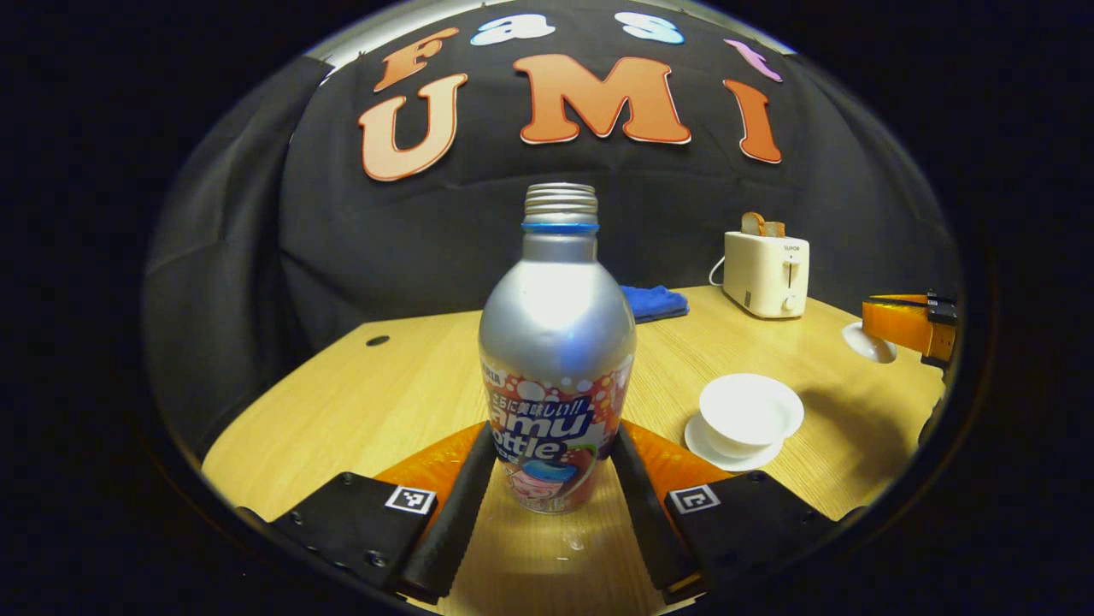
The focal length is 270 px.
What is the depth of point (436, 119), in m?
0.405
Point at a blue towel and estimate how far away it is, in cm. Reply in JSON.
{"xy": [655, 302], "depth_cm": 46.0}
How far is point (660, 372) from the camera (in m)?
0.279
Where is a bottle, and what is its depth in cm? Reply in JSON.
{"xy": [556, 326], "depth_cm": 8.0}
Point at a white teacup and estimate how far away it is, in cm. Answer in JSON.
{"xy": [749, 430], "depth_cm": 12.4}
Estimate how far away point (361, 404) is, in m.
0.267
